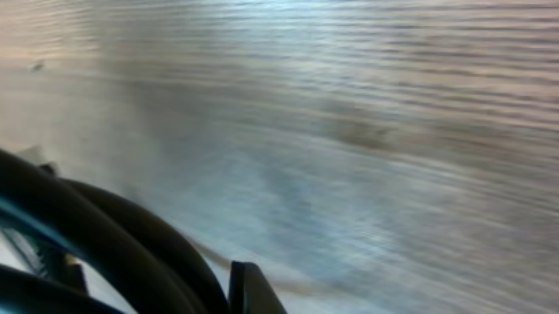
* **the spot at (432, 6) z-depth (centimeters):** 14.2
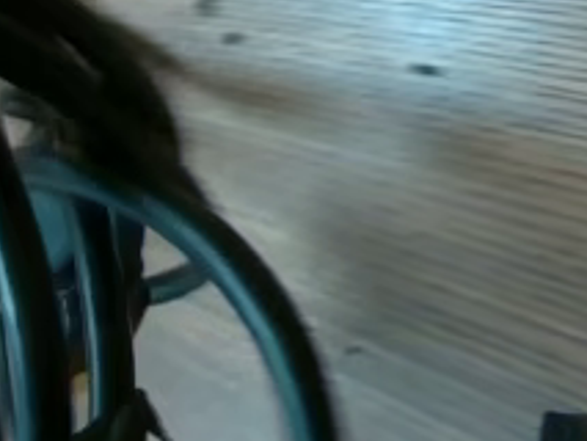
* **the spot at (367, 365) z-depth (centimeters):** 21.8
